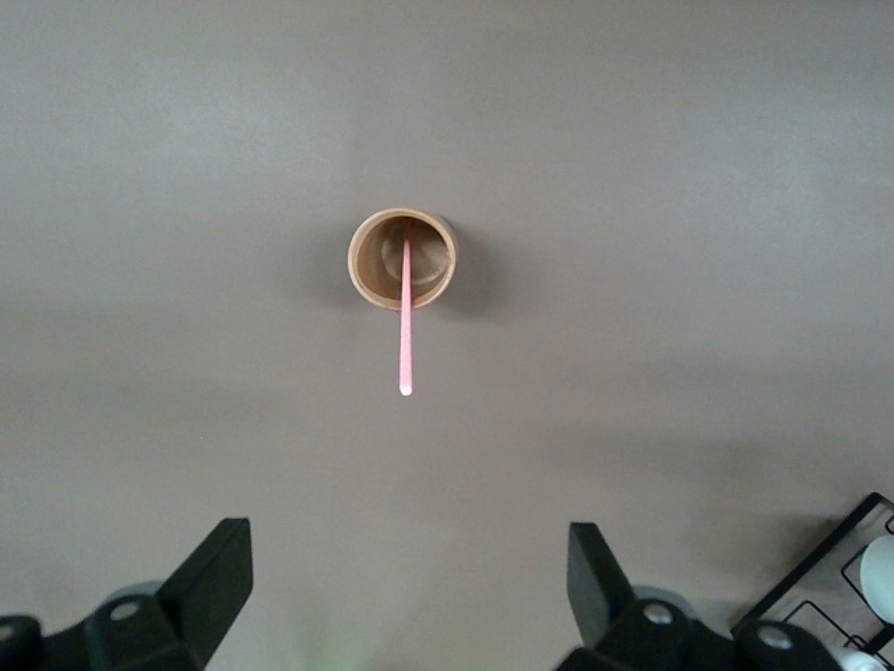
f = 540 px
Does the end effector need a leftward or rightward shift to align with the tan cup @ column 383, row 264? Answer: The answer is left.
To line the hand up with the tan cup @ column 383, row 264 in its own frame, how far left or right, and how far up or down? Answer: It's 5.1 centimeters to the left and 8.8 centimeters up.
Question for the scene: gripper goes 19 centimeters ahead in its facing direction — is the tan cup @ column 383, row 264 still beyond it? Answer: Yes
